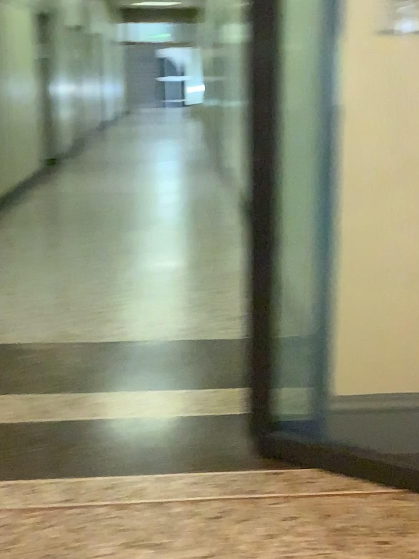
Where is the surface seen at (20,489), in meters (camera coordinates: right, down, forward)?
(-0.68, 0.75, 2.87)

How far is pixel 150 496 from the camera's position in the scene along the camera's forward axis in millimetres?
2812

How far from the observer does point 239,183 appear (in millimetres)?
2913

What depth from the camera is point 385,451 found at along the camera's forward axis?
3117 millimetres

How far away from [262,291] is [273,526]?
2.74 feet

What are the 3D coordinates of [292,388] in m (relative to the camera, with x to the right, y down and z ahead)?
(0.33, 0.43, 3.10)

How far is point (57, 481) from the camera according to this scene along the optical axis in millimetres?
2923

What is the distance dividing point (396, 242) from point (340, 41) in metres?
0.77

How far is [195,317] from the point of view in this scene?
15.5 feet

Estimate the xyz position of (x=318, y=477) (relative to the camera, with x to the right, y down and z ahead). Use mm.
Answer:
(404, 735, 2926)

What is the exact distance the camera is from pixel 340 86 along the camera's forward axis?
111 inches

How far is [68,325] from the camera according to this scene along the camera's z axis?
4.69 meters

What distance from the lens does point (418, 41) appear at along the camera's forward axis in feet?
9.17

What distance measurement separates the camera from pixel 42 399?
12.0ft

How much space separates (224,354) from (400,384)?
48.3 inches
